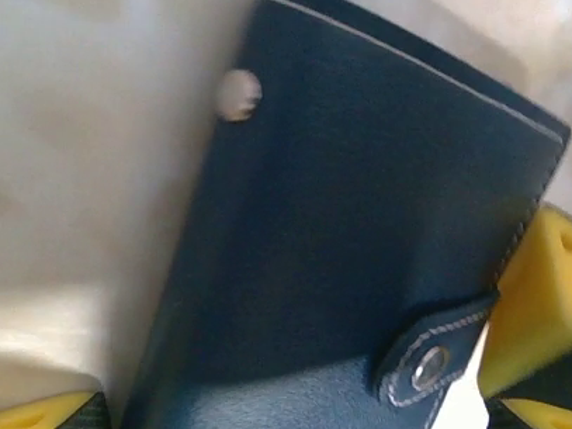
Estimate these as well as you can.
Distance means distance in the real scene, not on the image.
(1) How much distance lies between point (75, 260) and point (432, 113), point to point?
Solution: 0.057 meters
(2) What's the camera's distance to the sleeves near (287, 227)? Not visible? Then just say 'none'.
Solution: none
